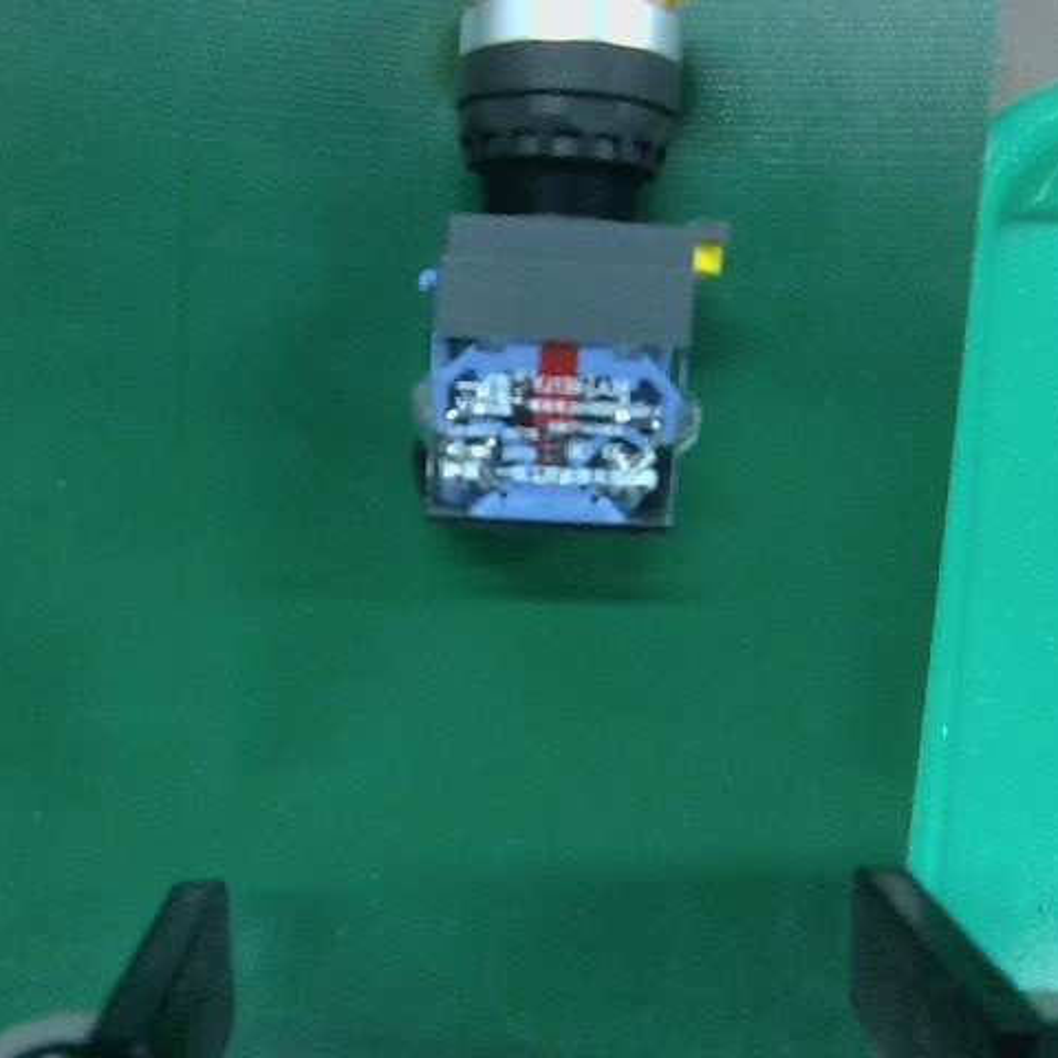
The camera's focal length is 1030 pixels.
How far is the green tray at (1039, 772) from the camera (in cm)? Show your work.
True span ≈ 20.3 cm
Edges: (1035, 98), (1035, 986)
Apparent span = 986 − 98 = 888 px
Distance = focal length × true span ÷ apparent span = 1030 × 20.3 ÷ 888 = 23.5 cm
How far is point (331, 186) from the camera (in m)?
0.15
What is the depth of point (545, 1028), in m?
0.17
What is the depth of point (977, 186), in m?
0.15
